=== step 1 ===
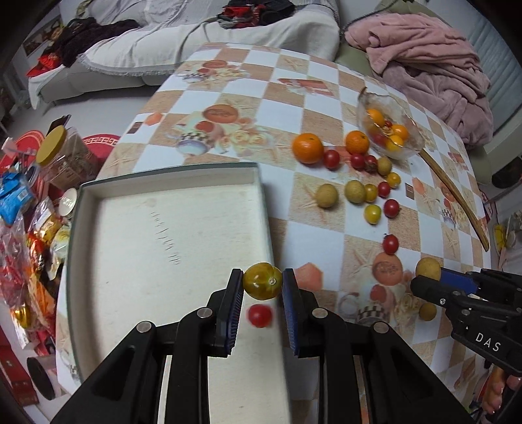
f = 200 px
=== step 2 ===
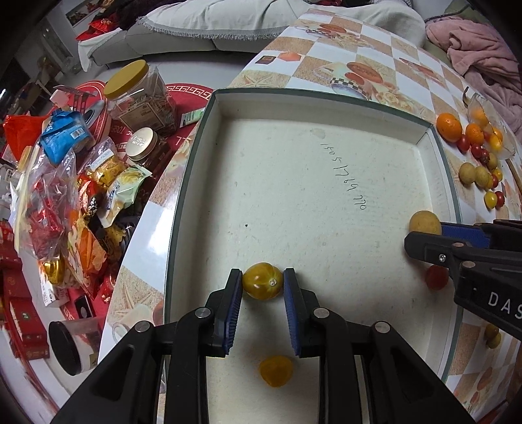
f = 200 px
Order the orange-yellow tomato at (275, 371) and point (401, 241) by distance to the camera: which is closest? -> the orange-yellow tomato at (275, 371)
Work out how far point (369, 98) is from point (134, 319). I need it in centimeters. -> about 32.8 cm
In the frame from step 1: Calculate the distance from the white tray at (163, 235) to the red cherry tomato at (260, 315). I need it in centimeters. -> about 12.1 cm
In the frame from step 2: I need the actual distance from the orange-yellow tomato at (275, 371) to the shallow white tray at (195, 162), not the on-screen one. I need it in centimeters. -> about 14.4 cm
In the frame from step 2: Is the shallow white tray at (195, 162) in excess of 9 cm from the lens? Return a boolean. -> true
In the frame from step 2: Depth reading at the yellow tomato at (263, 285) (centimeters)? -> about 11.1 cm
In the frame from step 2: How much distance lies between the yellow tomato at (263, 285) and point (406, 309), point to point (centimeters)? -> about 11.8 cm
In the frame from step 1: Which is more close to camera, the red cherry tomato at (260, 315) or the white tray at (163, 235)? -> the red cherry tomato
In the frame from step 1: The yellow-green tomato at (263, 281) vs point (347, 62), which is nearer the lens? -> the yellow-green tomato at (263, 281)
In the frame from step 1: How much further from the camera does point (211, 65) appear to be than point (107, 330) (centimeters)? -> about 16.0 cm
